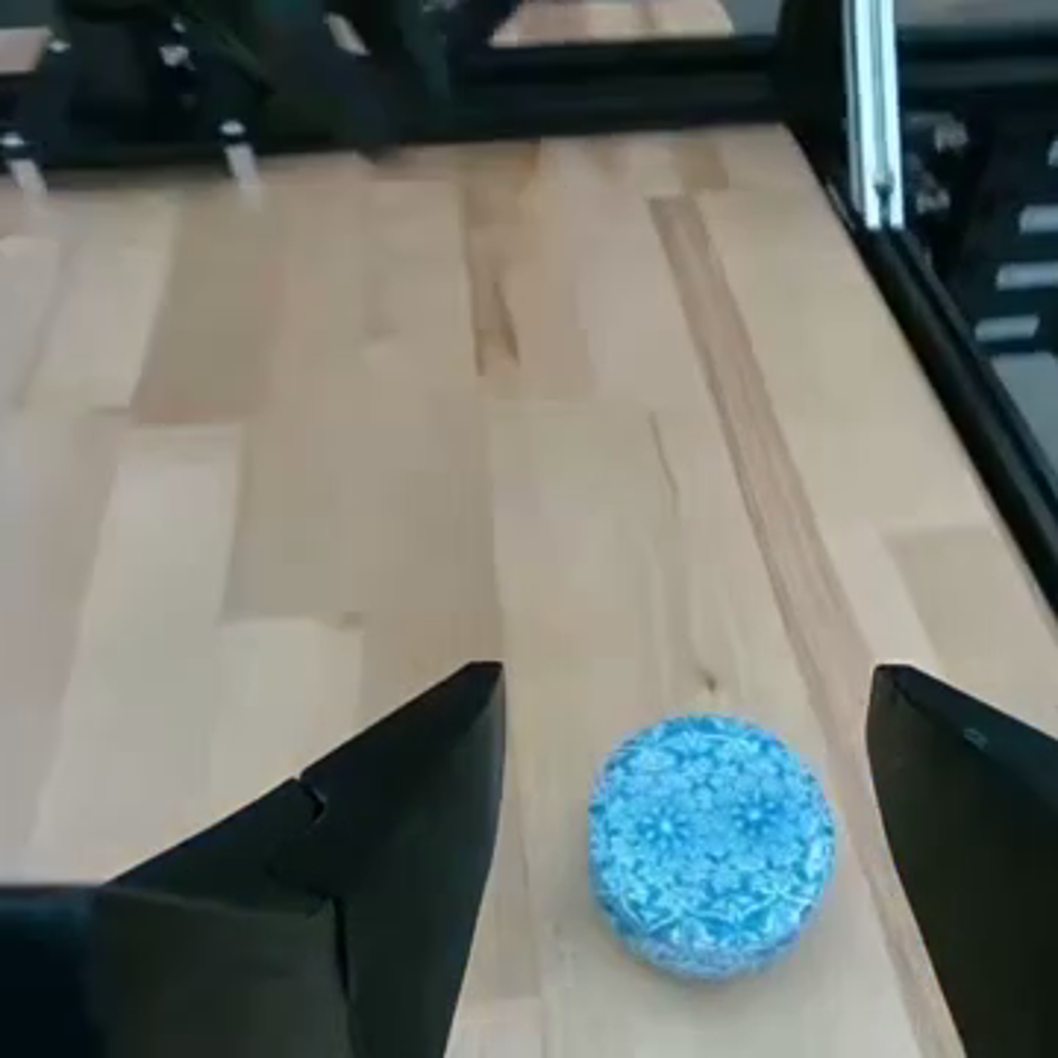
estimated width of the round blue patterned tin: 2.4 in.
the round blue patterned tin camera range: 9.5 in.
